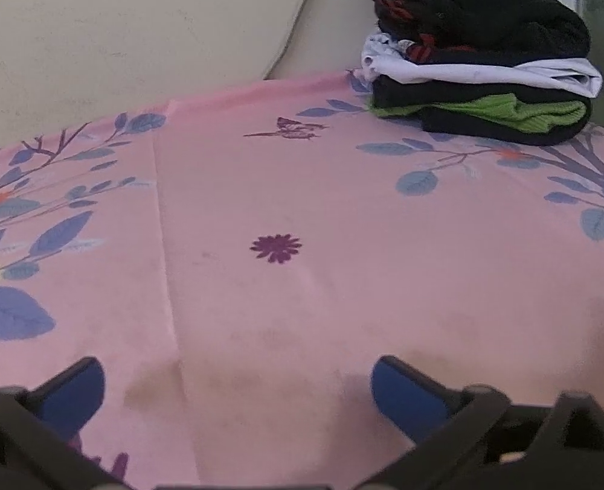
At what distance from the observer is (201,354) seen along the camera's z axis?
0.174 metres

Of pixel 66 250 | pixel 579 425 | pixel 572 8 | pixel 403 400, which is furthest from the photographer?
pixel 572 8

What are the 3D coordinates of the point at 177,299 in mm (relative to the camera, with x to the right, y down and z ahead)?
(-58, 25, 203)

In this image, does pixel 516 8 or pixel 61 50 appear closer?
pixel 516 8

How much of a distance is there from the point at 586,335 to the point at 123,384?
0.667ft

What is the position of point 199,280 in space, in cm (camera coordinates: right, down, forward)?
(-5.0, 1.7, 21.4)

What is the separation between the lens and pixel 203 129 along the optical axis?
0.421m

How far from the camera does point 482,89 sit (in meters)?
0.356

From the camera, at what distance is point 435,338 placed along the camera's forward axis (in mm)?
180

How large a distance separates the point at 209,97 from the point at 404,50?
0.215 m

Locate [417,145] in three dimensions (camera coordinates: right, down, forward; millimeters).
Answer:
(97, -82, 358)

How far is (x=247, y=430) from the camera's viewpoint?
145 millimetres

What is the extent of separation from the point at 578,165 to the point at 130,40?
17.43 inches

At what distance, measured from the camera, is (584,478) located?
0.059 metres

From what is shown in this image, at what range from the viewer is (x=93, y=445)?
0.135 metres

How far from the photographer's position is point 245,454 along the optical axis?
13.7 cm

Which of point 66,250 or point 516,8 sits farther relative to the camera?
point 516,8

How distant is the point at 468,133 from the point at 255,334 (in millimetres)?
291

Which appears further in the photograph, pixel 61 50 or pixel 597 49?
pixel 597 49

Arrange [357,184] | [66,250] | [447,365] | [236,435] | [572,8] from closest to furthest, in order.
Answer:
[236,435]
[447,365]
[66,250]
[357,184]
[572,8]

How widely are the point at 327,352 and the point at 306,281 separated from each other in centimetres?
4.6

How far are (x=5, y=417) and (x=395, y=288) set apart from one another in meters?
0.171

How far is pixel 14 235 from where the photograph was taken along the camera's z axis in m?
0.261
